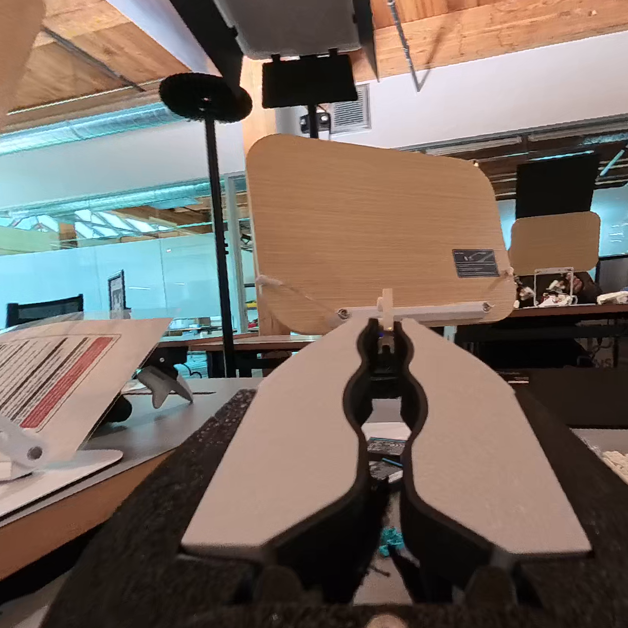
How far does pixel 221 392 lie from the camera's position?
2.337 ft

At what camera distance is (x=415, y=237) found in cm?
51.6

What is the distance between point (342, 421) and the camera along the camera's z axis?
0.279 feet

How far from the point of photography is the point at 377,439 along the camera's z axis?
470mm

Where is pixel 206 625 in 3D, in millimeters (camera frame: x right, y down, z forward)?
(-13, 38, 50)

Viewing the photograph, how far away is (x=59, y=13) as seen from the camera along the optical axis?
374.4 cm

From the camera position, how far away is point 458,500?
0.064m

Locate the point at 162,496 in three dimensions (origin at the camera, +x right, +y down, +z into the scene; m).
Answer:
(-0.025, 0.032, 0.073)

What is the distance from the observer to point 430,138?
12.797ft

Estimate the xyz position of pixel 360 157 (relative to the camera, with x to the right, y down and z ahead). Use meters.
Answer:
(0.063, -0.188, 0.529)

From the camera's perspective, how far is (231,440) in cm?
8.3

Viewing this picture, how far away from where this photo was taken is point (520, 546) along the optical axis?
0.056 meters
